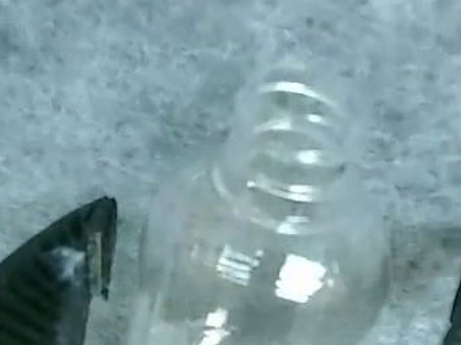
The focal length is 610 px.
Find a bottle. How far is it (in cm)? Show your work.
Pixel: (263, 252)
Edge pixels: (142, 237), (388, 270)
Size in the image = sqrt((388 - 142)^2 + (270 - 237)^2) = 248 px
Actual size: about 4.9 cm
Distance from the camera = focal length * actual size / size in the image = 610 * 4.9 / 248 = 12.1 cm
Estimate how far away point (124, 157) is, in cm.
11.9
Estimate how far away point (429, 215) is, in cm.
11.6
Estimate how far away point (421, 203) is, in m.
0.115
